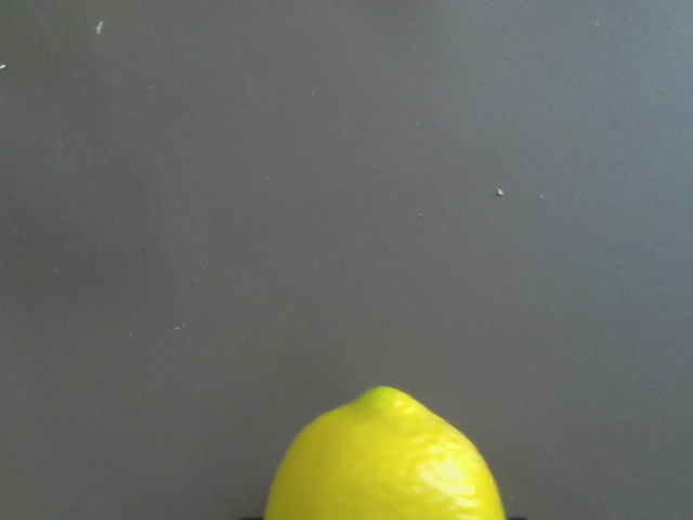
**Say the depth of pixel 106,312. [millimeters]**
194 millimeters

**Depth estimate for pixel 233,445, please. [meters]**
0.177 meters

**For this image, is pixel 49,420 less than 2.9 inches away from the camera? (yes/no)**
No

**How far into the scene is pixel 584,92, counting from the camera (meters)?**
0.219 meters

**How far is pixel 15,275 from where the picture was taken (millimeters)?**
200 millimeters

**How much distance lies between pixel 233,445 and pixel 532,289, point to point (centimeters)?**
12.4 centimeters

